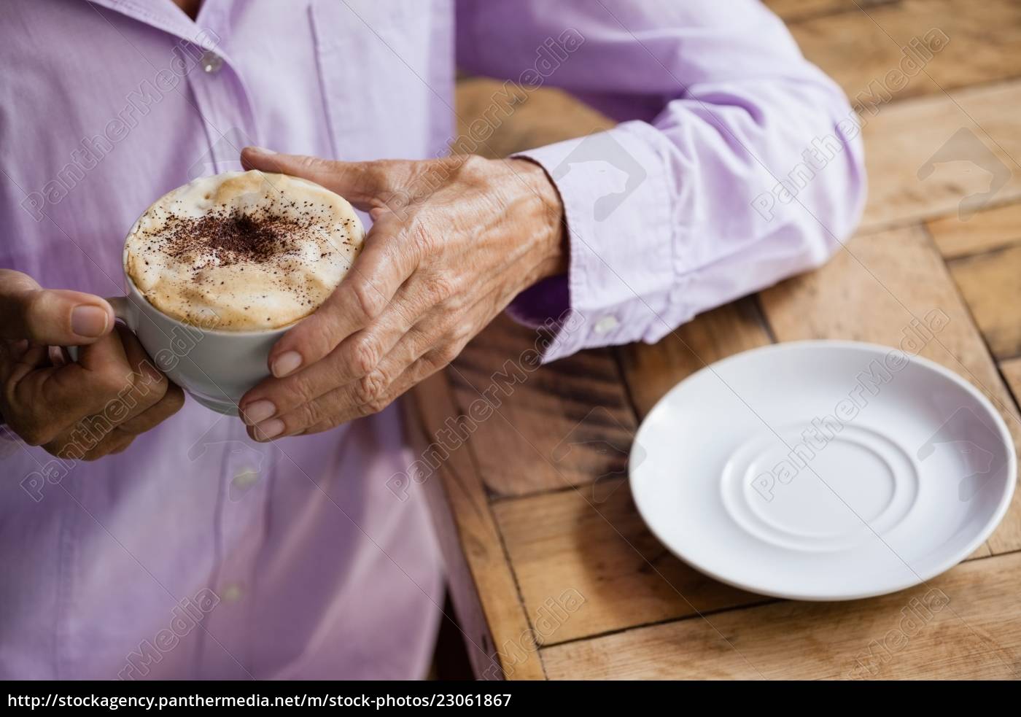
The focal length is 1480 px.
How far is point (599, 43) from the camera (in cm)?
74.8
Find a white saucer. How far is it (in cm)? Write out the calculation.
Pixel: (837, 479)
Edges: (629, 470), (1015, 467)
Size in pixels = √((1015 − 629)² + (470 − 467)²) = 386 px
Actual size ≈ 16.5 cm
Distance from the camera = focal length × actual size / size in pixels = 1480 × 16.5 / 386 = 63.3 cm
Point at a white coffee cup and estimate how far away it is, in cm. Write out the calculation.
Pixel: (199, 351)
Edges: (107, 300), (260, 380)
Size in pixels = √((260 − 107)² + (380 − 300)²) = 173 px
Actual size ≈ 6.5 cm
Distance from the camera = focal length × actual size / size in pixels = 1480 × 6.5 / 173 = 55.6 cm
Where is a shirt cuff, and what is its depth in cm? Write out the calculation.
Pixel: (607, 242)
Edges: (592, 346), (623, 124)
Size in pixels = √((623 − 592)² + (346 − 124)²) = 224 px
Actual size ≈ 10.4 cm
Distance from the camera = focal length × actual size / size in pixels = 1480 × 10.4 / 224 = 68.7 cm
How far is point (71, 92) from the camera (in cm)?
64.9
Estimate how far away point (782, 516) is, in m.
0.619
